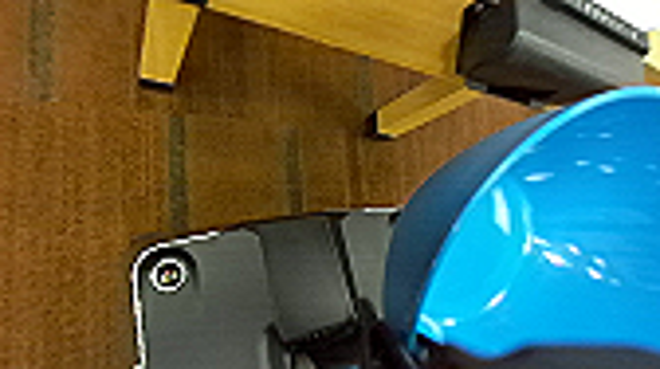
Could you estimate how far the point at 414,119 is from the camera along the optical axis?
1046mm

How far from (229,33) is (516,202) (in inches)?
40.80

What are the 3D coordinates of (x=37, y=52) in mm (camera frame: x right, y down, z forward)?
(-675, -305, 821)

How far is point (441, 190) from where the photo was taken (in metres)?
0.21

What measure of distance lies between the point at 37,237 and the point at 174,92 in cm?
46.0

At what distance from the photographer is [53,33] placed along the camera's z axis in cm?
84.1

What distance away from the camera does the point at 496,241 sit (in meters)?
0.20

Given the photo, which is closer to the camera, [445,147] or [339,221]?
[339,221]

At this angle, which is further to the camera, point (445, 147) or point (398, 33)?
point (445, 147)

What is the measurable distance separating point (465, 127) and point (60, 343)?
1.45 meters

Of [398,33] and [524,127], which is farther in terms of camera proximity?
[398,33]

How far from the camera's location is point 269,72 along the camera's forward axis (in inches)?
42.71

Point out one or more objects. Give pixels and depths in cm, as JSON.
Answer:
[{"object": "blue bowl", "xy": [551, 225], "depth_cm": 20.0}]

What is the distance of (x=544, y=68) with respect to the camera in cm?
33.0

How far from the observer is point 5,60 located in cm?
79.4

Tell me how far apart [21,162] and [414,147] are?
1.13 meters

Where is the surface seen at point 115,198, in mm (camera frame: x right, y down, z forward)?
(-511, 33, 852)

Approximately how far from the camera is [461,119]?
1458mm
